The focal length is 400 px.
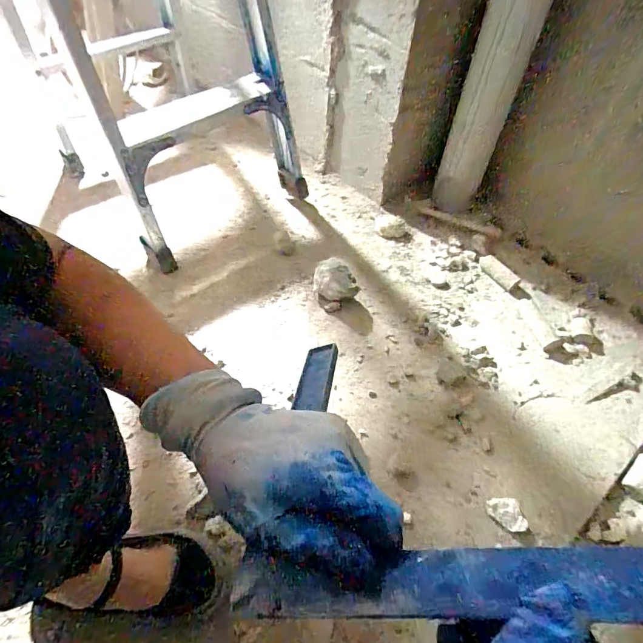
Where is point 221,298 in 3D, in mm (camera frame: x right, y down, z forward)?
(-214, -50, 852)

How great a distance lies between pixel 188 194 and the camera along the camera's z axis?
1.054 metres

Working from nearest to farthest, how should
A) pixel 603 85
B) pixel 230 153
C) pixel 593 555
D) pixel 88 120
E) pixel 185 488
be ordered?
pixel 593 555
pixel 185 488
pixel 603 85
pixel 88 120
pixel 230 153

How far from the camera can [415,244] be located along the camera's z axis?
0.976m

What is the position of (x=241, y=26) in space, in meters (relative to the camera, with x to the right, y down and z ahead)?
(-0.185, -0.683, 0.928)

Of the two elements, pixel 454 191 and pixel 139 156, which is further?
pixel 454 191

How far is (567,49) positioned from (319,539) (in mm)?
1024

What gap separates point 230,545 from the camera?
547 mm

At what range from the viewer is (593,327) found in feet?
2.735

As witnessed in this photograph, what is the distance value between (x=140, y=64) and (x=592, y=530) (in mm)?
1755

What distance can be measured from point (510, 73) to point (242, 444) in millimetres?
995

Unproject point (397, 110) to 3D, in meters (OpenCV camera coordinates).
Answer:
(0.174, -0.487, 0.924)

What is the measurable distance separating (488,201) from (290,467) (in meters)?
0.951

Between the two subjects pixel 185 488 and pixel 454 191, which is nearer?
pixel 185 488

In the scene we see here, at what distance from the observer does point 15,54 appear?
1648 mm

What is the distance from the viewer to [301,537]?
7.41 inches

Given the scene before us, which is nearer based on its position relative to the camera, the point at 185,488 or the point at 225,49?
the point at 185,488

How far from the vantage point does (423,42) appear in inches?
30.26

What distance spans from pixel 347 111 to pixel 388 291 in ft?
1.621

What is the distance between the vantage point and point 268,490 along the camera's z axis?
0.649 feet

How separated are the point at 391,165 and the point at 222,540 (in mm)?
896

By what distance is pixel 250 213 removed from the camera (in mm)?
1035

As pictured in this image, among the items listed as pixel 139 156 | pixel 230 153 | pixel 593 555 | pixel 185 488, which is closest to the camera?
pixel 593 555
